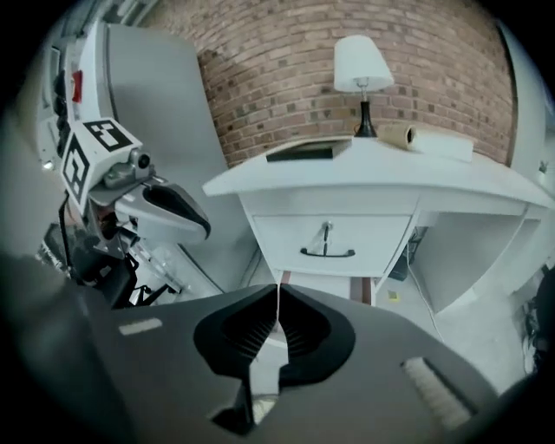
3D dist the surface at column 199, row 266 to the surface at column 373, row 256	65.5 centimetres
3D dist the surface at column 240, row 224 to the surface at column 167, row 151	59.1 centimetres
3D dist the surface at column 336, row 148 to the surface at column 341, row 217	11.0 centimetres
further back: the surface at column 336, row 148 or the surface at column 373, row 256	the surface at column 373, row 256
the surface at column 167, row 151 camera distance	37.7 centimetres
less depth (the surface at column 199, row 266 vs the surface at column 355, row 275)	the surface at column 355, row 275
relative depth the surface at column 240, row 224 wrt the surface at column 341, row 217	65.3 centimetres
